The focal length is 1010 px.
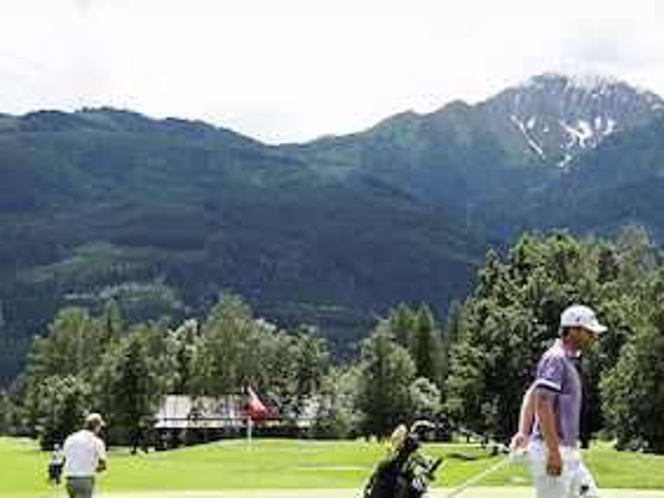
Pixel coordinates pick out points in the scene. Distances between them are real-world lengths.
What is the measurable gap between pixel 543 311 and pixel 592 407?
8053 mm

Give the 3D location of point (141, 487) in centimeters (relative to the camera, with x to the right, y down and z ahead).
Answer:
(-807, 1031, 4540)

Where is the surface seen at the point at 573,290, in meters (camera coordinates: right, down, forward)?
(15.71, 2.69, 64.33)

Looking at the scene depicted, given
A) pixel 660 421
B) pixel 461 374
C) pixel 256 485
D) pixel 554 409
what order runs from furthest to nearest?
pixel 461 374
pixel 660 421
pixel 256 485
pixel 554 409

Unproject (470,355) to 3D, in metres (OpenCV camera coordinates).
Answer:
(9.32, 7.19, 67.31)

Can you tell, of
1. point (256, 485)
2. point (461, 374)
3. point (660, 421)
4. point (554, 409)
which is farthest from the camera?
point (461, 374)

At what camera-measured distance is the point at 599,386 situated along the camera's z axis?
6251 centimetres

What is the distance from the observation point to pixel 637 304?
2360 inches

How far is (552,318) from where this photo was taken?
210 feet

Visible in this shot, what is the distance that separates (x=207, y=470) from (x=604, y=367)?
86.3 feet

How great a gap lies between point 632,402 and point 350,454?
74.9 feet

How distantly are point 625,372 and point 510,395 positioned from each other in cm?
899

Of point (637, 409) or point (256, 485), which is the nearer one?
point (256, 485)

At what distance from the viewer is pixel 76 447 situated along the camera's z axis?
1875 cm

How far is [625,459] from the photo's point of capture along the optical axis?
43.6m

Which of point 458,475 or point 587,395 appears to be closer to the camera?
point 458,475

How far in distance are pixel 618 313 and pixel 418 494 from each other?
56.7 meters

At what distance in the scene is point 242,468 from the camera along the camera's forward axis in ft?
218

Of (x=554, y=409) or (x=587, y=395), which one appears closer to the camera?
(x=554, y=409)

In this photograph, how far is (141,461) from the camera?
247ft

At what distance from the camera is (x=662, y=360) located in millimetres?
56838

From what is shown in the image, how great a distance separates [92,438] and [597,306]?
173 ft

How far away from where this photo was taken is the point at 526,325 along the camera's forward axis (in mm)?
63311
